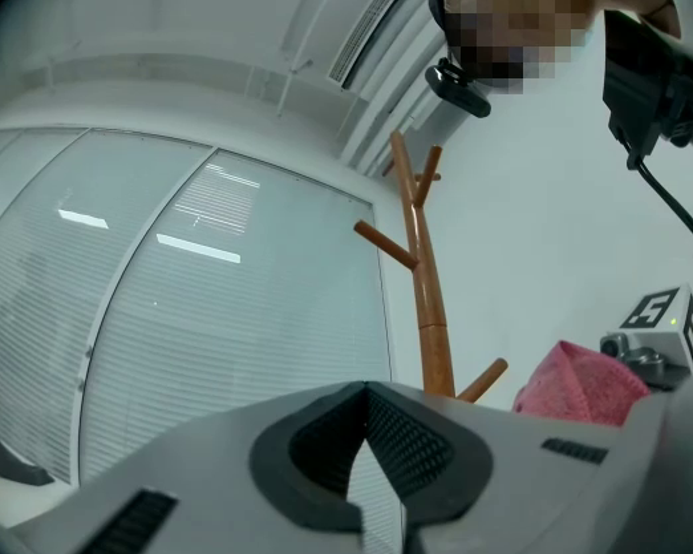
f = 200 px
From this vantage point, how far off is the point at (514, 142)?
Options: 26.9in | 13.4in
26.9in
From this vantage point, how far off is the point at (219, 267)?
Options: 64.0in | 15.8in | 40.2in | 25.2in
25.2in
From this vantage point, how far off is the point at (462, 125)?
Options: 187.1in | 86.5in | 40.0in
40.0in
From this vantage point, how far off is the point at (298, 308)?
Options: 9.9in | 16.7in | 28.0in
28.0in
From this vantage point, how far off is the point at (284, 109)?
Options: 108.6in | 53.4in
53.4in
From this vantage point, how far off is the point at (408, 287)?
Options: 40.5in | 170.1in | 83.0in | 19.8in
40.5in
